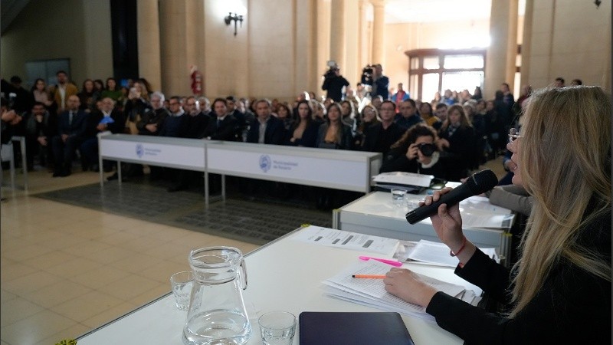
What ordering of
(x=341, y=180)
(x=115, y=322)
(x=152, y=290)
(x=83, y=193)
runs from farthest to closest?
(x=83, y=193), (x=341, y=180), (x=152, y=290), (x=115, y=322)

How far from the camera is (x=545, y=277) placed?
42.1 inches

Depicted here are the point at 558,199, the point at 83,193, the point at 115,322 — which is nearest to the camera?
the point at 558,199

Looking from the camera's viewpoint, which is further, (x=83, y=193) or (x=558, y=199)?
(x=83, y=193)

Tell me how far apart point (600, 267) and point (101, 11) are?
1283 centimetres

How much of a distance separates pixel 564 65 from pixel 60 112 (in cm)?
1059

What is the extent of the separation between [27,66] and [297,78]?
24.3 feet

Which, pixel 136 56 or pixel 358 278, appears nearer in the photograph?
pixel 358 278

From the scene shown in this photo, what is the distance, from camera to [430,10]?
19.8 m

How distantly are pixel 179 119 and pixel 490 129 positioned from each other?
6485mm

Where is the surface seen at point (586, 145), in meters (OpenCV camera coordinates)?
(0.60, -0.06, 1.06)

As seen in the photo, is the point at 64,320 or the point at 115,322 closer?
the point at 115,322

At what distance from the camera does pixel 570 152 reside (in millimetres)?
1074

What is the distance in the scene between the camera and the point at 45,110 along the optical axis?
8453mm

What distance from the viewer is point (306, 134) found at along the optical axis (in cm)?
633

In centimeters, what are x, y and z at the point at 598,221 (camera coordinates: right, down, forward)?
(61, 10, 103)

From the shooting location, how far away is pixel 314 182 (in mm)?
5148

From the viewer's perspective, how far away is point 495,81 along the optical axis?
12.4 metres

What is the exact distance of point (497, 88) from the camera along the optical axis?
1234cm

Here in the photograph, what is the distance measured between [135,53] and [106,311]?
33.4 feet

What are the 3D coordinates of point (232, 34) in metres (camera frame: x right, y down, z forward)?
(-1.90, -3.54, 12.65)

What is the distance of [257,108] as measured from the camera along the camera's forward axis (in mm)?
6871

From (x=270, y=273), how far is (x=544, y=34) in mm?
11692
